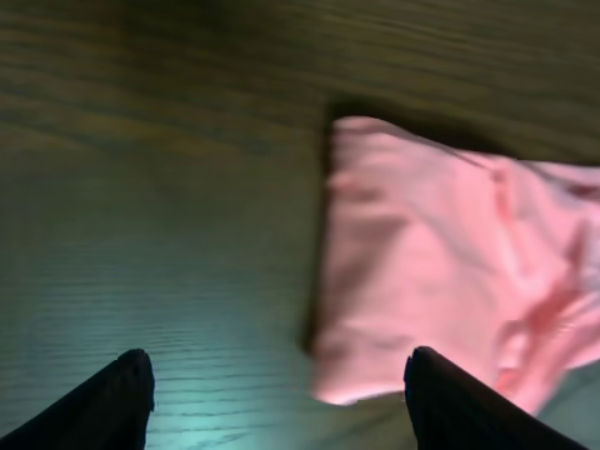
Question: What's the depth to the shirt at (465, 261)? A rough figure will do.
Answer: Roughly 30 cm from the viewpoint.

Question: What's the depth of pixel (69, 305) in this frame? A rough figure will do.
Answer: I'd estimate 22 cm.

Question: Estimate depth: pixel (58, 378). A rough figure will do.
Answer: Close to 22 cm.

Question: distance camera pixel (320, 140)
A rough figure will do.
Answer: Its depth is about 27 cm.

